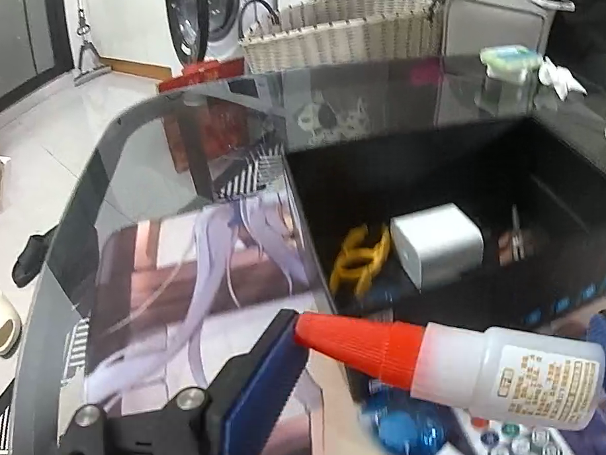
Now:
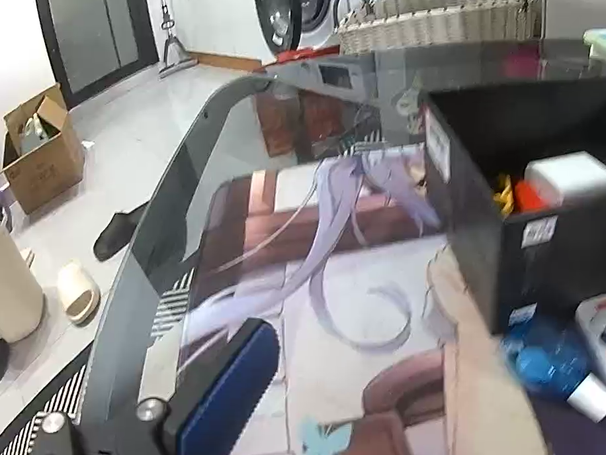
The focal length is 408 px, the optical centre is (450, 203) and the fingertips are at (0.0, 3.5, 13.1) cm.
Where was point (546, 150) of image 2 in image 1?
[415, 200]
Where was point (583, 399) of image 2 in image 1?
out of view
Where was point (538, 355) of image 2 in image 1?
[398, 424]
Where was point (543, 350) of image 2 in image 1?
[406, 416]
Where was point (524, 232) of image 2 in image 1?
[361, 316]
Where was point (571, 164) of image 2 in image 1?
[435, 221]
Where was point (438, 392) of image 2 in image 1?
out of view
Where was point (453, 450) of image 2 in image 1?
out of view
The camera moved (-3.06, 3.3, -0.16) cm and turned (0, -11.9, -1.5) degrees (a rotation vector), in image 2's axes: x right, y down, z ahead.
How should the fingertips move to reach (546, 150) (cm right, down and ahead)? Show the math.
Match in image 1: (415, 200)
Lens distortion: small
With the camera's turn undone = (415, 200) rotated by (0, 11.9, 1.5) degrees = (500, 200)
Parallax in y = 200 - 150 = 50 px
Pixels from centre = 200 - 203 = -3 px
Depth = (focal length · move down - pixels from centre · move ahead) / parallax = (408 · 3.3 - (-3) · (-0.16)) / 50 = (1346.4 - 0.48) / 50 = 1345.92 / 50 = 26.9 cm
Right of the camera ≈ 6.6 cm
Down from the camera ≈ -3.6 cm
From the fingertips = (right, down, depth) - fingertips = (6.6, -3.6, 26.9) - (0.0, 3.5, 13.1) = (6.6, -7.1, 13.8) cm
Between the fingers? no
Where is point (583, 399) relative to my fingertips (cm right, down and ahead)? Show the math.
Match in image 1: out of view, so can't triangulate
Estimated depth ≈ 14.5 cm
Right of the camera ≈ 5.4 cm
Down from the camera ≈ 7.9 cm
From the fingertips = (right, down, depth) - fingertips = (5.4, 7.9, 14.5) - (0.0, 3.5, 13.1) = (5.4, 4.4, 1.4) cm
Between the fingers? no
